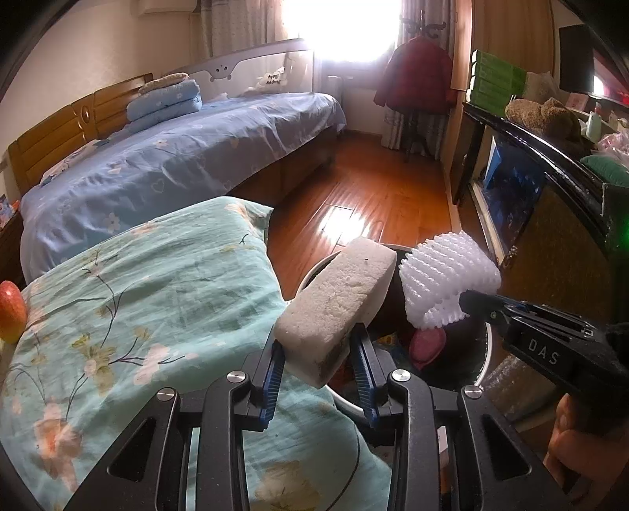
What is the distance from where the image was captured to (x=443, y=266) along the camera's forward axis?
0.515 ft

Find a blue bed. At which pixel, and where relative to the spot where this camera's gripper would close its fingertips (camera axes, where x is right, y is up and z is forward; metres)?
(177, 157), offset (-0.359, 0.320, 0.363)

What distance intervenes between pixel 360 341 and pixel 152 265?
0.242 metres

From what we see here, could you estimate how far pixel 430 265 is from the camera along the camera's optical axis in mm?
164

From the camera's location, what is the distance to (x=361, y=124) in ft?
6.841

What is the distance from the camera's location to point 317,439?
4.69 inches

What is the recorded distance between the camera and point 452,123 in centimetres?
128.2

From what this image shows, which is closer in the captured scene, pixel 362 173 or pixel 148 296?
pixel 148 296

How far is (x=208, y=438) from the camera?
0.048m

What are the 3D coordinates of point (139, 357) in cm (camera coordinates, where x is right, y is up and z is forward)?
(-14.9, -7.4, 15.1)

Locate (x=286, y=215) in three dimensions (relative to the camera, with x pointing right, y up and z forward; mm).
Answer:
(-152, 256, 1130)

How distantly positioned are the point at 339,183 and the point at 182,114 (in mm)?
1158

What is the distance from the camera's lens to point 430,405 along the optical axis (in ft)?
0.200

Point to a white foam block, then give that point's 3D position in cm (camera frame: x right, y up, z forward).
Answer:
(338, 299), at (0.9, -1.3, 10.6)

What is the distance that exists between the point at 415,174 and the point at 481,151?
843 mm

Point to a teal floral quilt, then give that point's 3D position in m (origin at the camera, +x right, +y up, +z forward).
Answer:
(118, 315), at (-0.201, -0.046, 0.179)

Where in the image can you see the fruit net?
(448, 283)

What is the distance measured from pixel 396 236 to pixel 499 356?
2.356ft

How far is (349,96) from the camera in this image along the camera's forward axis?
1912 mm

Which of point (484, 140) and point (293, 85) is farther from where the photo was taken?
point (293, 85)

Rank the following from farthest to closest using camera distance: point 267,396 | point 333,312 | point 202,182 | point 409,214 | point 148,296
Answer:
point 409,214 → point 202,182 → point 148,296 → point 333,312 → point 267,396
